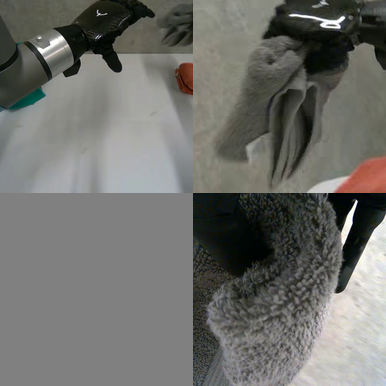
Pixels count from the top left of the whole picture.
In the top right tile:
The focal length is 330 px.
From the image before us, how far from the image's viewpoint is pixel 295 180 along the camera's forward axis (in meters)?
0.93

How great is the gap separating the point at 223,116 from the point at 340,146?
472 mm

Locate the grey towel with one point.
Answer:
(278, 109)

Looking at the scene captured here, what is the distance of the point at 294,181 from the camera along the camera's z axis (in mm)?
926

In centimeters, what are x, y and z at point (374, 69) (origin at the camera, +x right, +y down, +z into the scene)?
(39.8, -12.5, 153.6)

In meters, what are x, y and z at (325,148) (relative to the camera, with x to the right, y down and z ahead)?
(0.116, 0.167, 1.075)

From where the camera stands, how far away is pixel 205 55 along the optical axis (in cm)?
85.4

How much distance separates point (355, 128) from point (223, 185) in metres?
0.63

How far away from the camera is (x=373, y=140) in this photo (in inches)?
51.66

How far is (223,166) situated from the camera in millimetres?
783

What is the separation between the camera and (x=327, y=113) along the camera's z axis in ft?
3.75

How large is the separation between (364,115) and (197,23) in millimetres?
754

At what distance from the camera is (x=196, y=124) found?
0.77 metres

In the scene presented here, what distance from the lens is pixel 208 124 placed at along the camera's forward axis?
31.21 inches
